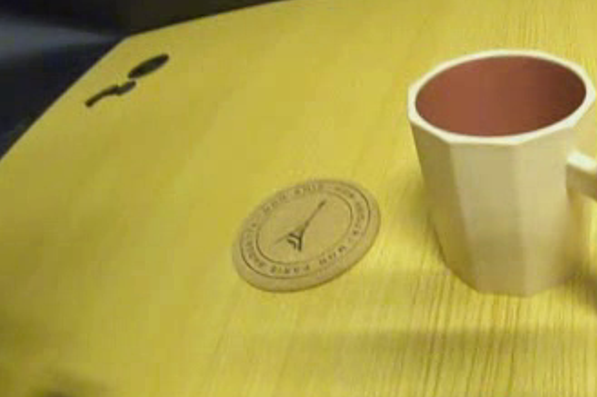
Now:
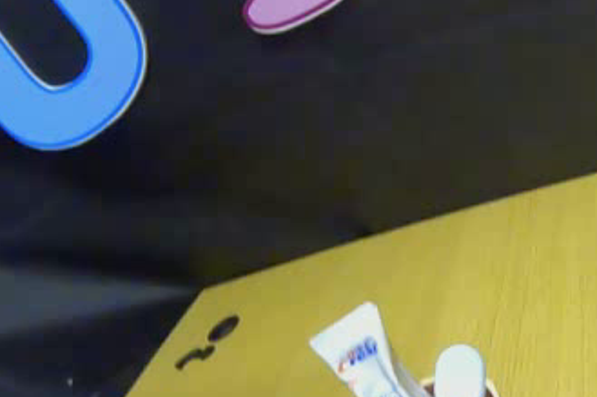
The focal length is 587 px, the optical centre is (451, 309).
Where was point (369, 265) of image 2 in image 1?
[334, 16]
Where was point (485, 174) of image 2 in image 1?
out of view
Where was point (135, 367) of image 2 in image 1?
[31, 117]
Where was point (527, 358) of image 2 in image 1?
hidden
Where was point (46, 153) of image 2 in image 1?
out of view
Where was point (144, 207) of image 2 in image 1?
out of view
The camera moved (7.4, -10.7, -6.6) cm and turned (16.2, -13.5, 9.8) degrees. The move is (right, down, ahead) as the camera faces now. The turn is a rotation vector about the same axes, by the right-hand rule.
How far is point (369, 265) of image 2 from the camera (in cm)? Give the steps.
In image 1: (334, 16)
Lens distortion: too large to triangulate
Depth ~ 68.3 cm
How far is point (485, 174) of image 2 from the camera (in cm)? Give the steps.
In image 1: out of view, so can't triangulate
Depth ~ 63.1 cm
